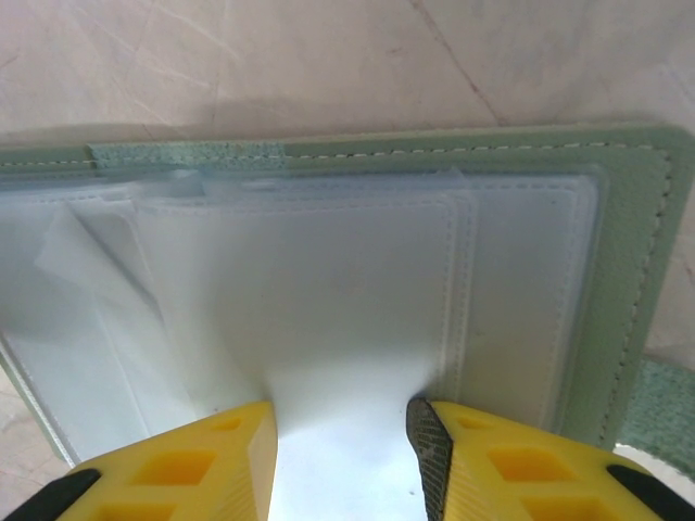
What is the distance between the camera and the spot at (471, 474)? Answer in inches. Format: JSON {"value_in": 2.4}
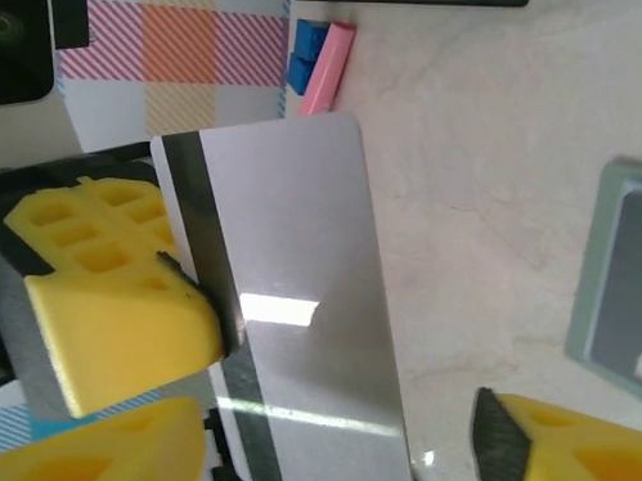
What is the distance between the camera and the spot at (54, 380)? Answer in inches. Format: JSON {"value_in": 4.4}
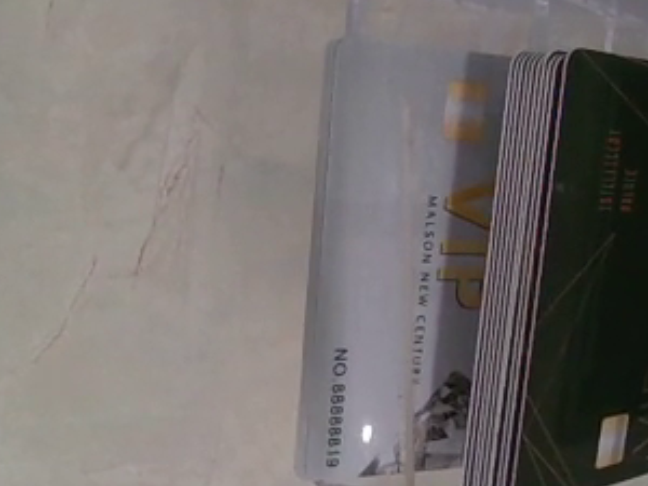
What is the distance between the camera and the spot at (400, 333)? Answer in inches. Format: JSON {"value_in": 6.5}
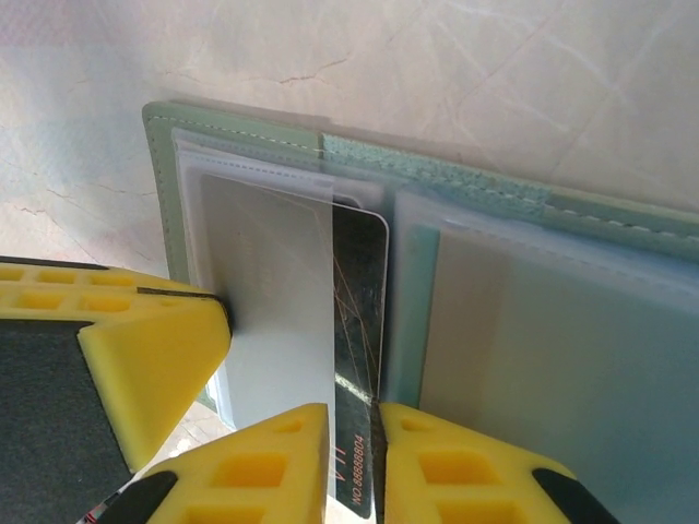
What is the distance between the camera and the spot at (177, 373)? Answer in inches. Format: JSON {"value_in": 3.9}
